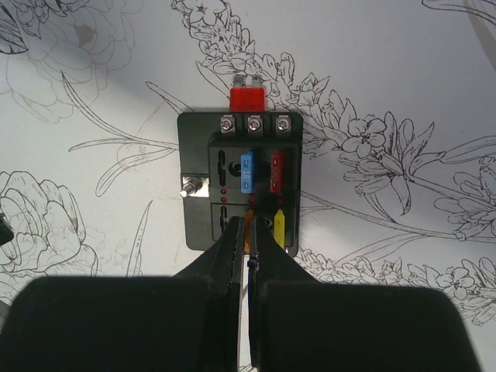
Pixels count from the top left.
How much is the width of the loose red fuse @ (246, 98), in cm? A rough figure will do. 2 cm.
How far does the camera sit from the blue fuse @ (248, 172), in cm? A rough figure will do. 15 cm.
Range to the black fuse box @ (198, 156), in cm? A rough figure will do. 18 cm.
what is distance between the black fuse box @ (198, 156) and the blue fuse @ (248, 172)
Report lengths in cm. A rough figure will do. 4 cm.
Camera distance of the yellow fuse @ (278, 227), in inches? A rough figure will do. 6 in.
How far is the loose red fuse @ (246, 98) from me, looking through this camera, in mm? 165 mm.
